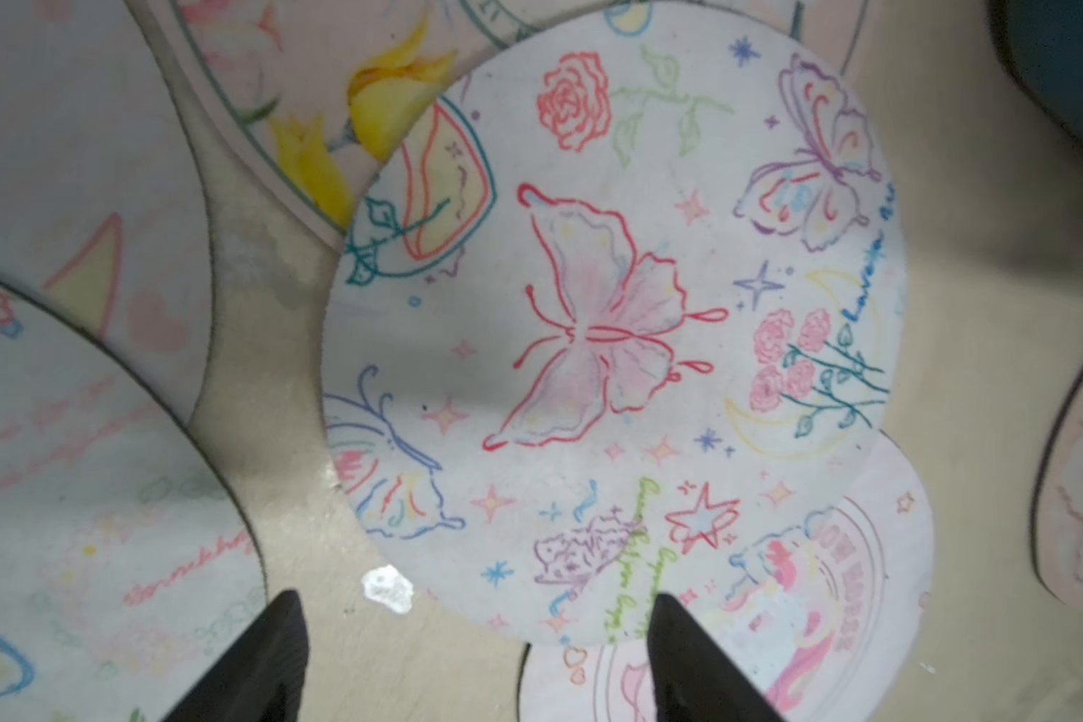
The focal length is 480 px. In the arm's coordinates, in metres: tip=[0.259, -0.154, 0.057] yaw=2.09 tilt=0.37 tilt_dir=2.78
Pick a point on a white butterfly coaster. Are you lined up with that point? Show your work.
White butterfly coaster: pixel (613, 322)
Where the gripper would land: (456, 506)
Gap right in the image ≈ 0.045 m
Gap up in the image ≈ 0.047 m
Image right, in the arm's axes = (cos(yaw), sin(yaw)) = (cos(2.09), sin(2.09)) = (-0.496, 0.868)
Image up, in the arm's axes = (-sin(yaw), cos(yaw)) = (-0.868, -0.496)
Move = gap right * image right + gap up * image up = 0.045 * (-0.496, 0.868) + 0.047 * (-0.868, -0.496) = (-0.063, 0.016) m
New position = tip + move = (0.259, -0.154) + (-0.063, 0.016) = (0.196, -0.138) m
Length of the move = sqrt((-0.063)^2 + 0.016^2) = 0.065 m
Lined up (within 0.02 m)? 0.065 >= 0.02, so no
